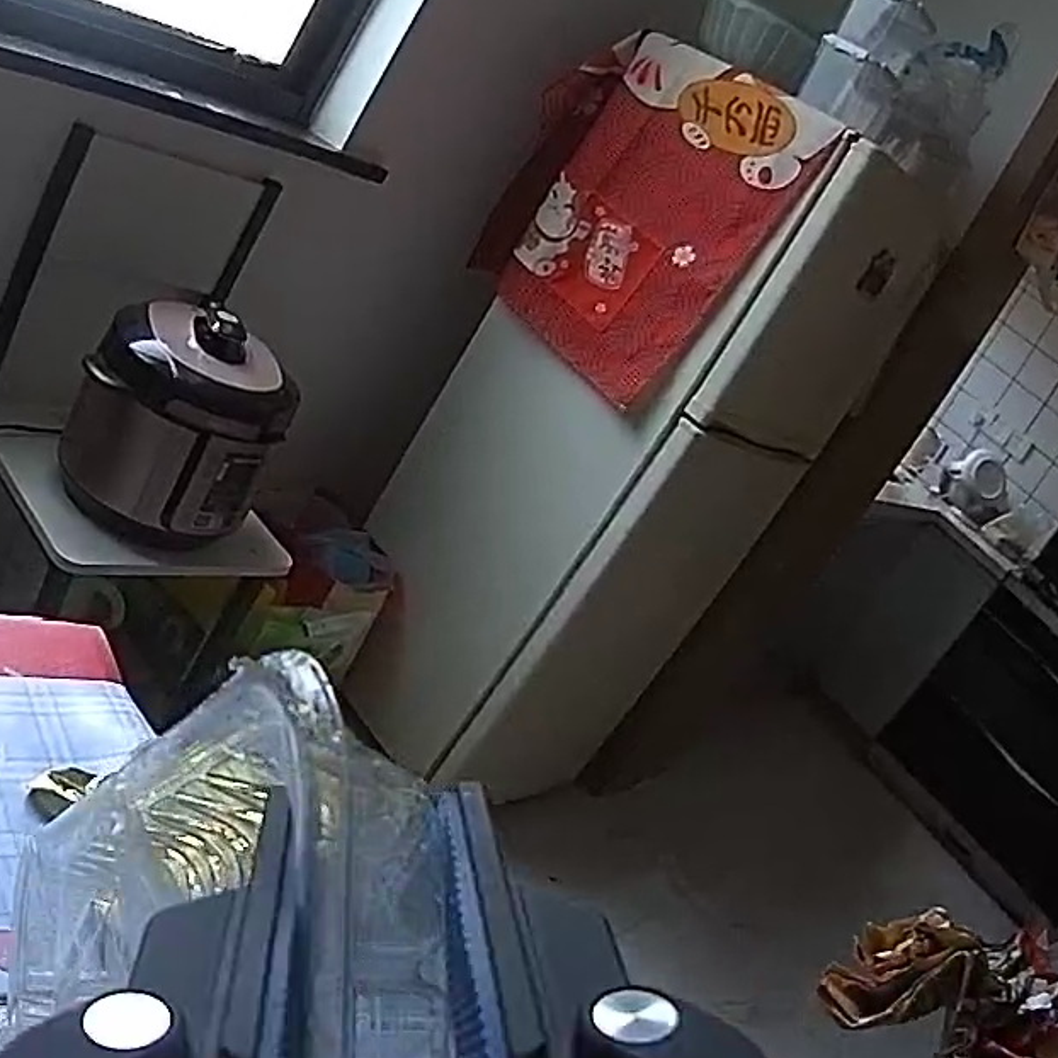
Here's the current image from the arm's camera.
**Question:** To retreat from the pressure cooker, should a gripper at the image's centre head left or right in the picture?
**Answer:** Right.

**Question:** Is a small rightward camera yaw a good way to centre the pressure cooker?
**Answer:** No.

